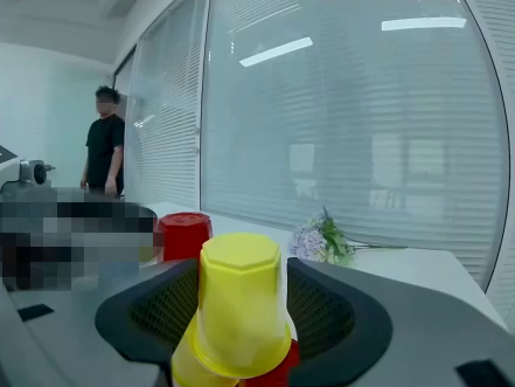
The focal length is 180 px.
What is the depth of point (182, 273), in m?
0.077
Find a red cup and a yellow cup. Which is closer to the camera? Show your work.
Red cup: pixel (185, 232), depth: about 14.4 cm
Yellow cup: pixel (242, 331), depth: about 7.9 cm
Depths: 7.9 < 14.4
Closer to the camera: yellow cup
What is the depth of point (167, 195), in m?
0.967
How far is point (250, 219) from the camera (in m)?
0.634
